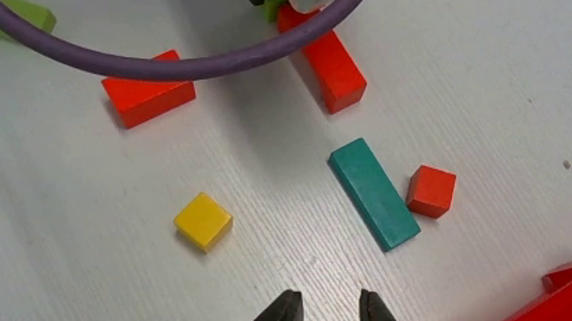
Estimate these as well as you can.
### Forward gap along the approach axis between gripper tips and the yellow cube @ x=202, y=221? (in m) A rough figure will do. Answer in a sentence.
Only counting the approach direction, the yellow cube @ x=202, y=221 is forward of the fingertip plane by 0.13 metres.

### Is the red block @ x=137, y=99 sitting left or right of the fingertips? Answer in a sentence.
To grasp the red block @ x=137, y=99, the jaws have to slide left.

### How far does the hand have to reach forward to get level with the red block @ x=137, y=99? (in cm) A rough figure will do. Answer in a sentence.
Ignoring sideways offset, the red block @ x=137, y=99 is ahead of the fingertips along the gripper's pointing direction by 20 centimetres.

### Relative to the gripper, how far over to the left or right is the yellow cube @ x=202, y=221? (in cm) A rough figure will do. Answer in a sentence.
In the left-right direction, the yellow cube @ x=202, y=221 is displaced from the claw by 8 centimetres to the left.

